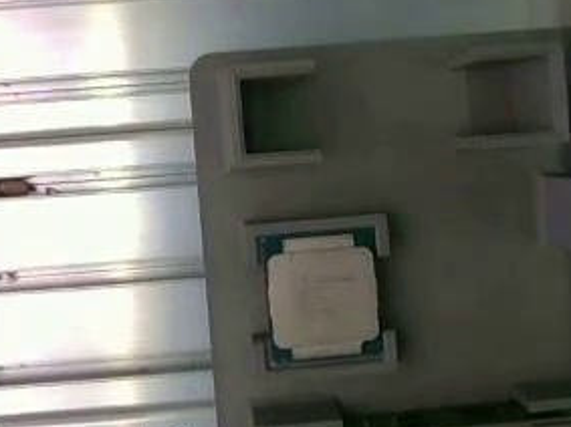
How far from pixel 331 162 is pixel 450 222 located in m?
0.056

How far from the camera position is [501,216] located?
1.114 ft

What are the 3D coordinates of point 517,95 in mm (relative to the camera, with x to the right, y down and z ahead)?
(95, -49, 329)

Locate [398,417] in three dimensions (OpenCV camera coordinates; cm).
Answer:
(4.7, 8.5, 34.1)

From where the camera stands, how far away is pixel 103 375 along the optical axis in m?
0.339

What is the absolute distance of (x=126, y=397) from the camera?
341 mm

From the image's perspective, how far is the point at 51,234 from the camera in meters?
0.330

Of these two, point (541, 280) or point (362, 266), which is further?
point (541, 280)

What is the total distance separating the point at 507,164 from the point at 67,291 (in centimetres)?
19.2

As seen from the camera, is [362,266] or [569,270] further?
[569,270]

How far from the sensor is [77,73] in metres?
0.324

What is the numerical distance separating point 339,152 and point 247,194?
42 millimetres

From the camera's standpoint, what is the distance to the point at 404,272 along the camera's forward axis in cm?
33.8

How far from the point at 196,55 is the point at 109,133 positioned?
4.9 cm

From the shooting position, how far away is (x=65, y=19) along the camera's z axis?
0.321 metres

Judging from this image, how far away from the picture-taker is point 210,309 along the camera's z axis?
33.2cm

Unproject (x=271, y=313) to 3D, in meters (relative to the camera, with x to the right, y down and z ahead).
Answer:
(-0.006, 0.039, 0.321)

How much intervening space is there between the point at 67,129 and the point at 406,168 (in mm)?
142

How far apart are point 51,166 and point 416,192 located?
0.153 m

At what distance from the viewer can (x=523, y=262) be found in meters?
0.343
